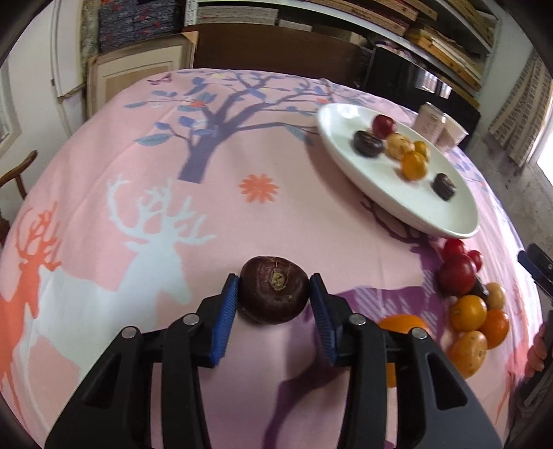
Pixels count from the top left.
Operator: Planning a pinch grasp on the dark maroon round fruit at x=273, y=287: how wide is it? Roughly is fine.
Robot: 38 mm
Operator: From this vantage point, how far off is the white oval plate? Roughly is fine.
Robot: 204 mm
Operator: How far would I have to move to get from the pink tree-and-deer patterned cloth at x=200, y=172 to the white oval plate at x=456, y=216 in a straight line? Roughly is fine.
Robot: 311 mm
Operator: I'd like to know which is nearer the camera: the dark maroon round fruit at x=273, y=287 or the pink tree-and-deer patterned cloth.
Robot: the dark maroon round fruit
